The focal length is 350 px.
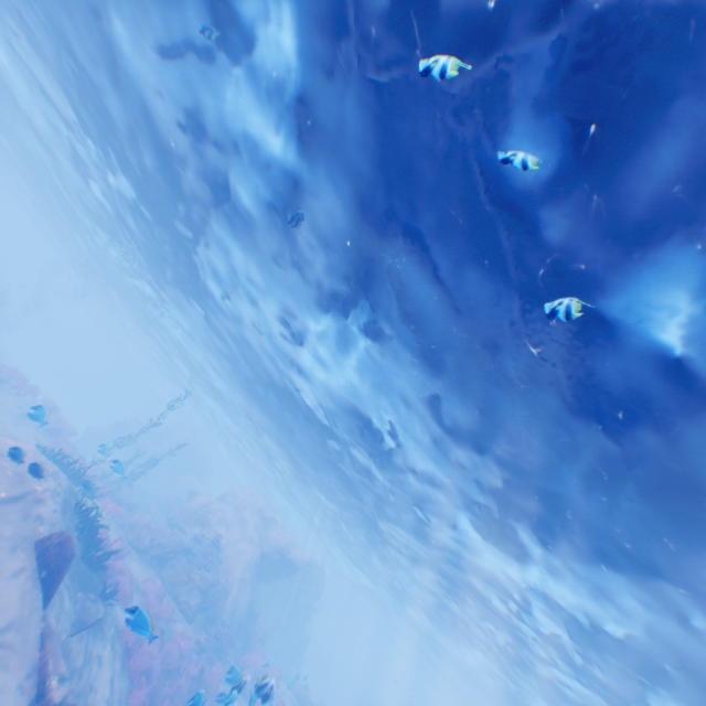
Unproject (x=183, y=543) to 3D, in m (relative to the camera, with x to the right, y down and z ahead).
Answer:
(-9.92, 11.14, 20.67)

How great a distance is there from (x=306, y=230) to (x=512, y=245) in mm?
6291

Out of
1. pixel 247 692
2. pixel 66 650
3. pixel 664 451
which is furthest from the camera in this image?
pixel 247 692

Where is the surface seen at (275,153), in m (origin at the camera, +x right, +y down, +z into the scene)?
(-2.18, -5.57, 9.88)

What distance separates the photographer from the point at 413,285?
30.6 feet

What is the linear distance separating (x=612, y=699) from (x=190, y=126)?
29.3m

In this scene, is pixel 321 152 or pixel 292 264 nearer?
pixel 321 152

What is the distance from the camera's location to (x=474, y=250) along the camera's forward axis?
24.9 feet

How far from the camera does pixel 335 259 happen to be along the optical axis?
10812 millimetres

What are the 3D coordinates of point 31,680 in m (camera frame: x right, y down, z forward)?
(-7.44, 7.57, 8.17)

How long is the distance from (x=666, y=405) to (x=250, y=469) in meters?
50.7

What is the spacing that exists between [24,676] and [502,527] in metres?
14.4

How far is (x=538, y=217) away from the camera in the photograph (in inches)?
251

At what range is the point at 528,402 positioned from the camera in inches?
356

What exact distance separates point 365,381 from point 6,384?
24292mm

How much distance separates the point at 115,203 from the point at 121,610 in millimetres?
21398

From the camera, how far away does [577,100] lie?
5121 mm

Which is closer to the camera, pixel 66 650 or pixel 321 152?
pixel 321 152

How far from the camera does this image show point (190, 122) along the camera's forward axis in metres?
11.7

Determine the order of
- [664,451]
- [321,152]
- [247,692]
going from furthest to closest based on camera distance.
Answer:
[247,692] > [321,152] > [664,451]

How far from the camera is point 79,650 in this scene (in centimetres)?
998

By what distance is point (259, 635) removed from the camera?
23.8 m

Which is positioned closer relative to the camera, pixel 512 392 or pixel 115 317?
pixel 512 392
